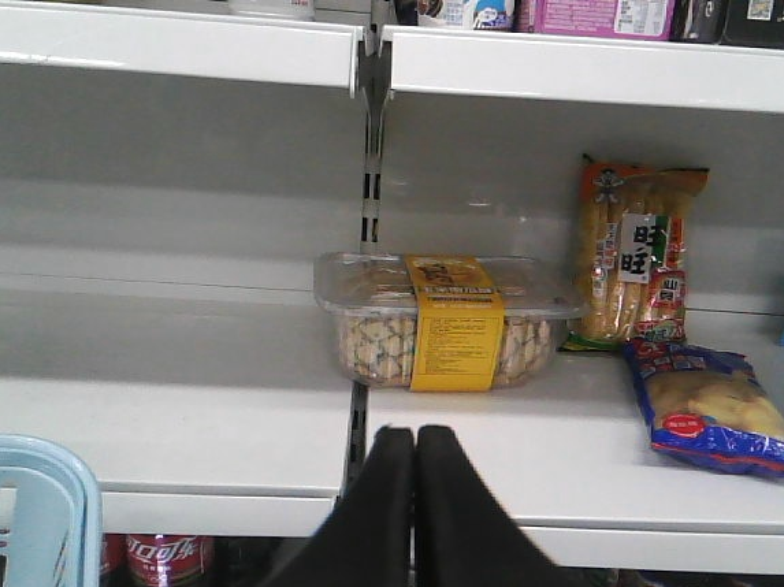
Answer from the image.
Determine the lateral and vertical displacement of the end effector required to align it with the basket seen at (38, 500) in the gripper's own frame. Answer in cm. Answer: left 20.6 centimeters and down 16.5 centimeters
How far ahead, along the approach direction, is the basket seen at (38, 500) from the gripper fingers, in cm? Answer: approx. 21.3 centimeters
